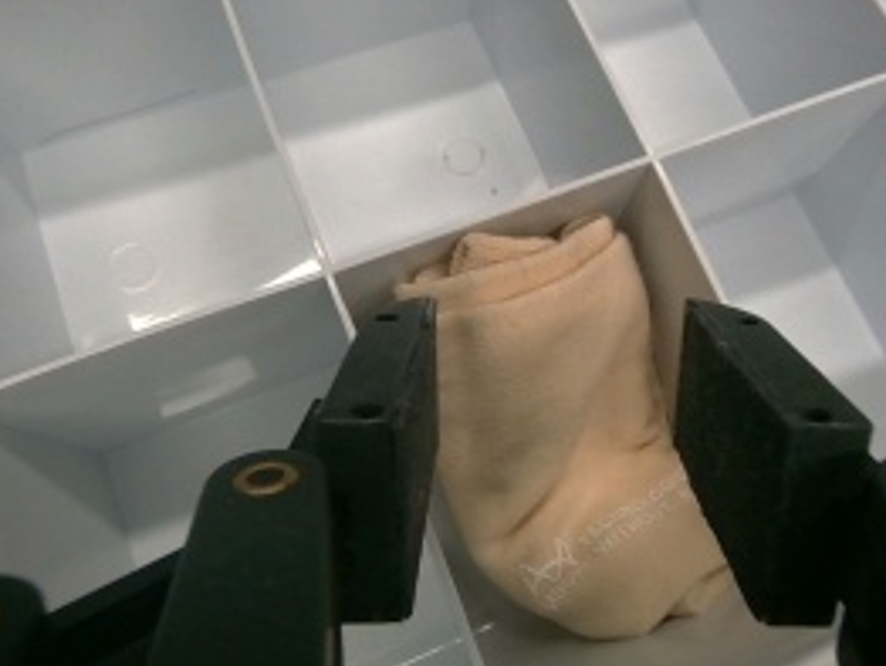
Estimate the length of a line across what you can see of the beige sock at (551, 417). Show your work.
Actual size ≈ 7.4 cm
Edge pixels: (499, 237), (615, 636)
Size in the image = √((615 − 499)² + (636 − 237)²) = 416 px
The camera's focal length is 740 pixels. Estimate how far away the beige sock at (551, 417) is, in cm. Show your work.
Distance = focal length × actual size ÷ size in the image = 740 × 7.4 ÷ 416 = 13.2 cm
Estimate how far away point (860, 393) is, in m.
0.180
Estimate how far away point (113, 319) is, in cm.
17.0
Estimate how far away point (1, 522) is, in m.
0.114
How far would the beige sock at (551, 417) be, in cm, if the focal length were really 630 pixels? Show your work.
Distance = focal length × actual size ÷ size in the image = 630 × 7.4 ÷ 416 = 11.2 cm
